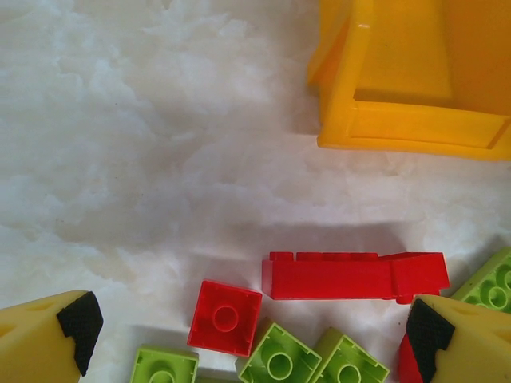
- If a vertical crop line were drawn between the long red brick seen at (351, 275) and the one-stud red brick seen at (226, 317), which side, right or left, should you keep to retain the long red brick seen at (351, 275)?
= right
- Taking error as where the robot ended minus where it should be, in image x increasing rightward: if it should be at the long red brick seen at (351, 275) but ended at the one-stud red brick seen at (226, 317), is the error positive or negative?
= negative
